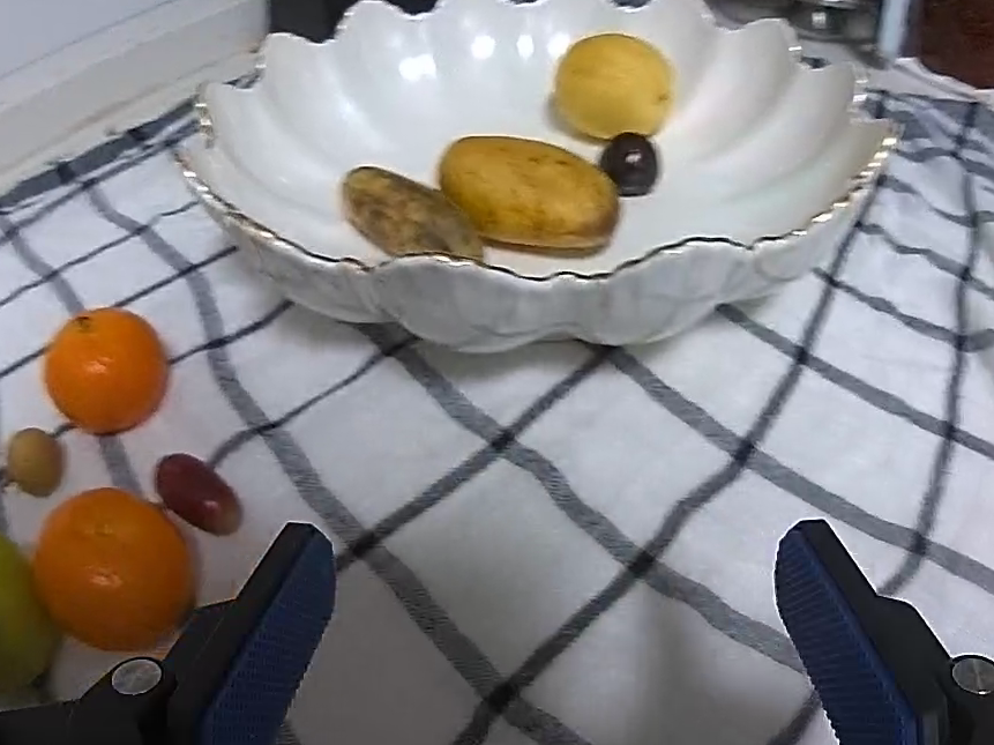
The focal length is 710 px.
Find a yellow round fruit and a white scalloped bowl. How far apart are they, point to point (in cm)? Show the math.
Yellow round fruit: at (611, 77), depth ≈ 32.1 cm
White scalloped bowl: at (771, 156), depth ≈ 31.7 cm
Difference in the image plane ≈ 8.4 cm
Depth difference = 32.1 - 31.7 = 0.4 cm
Straight-line distance = sqrt(difference in the image plane^2 + depth difference^2) = sqrt(8.4^2 + 0.4^2) = 8.4 cm
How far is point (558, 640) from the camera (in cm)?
17.3
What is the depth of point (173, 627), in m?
0.162
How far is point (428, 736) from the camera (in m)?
0.153
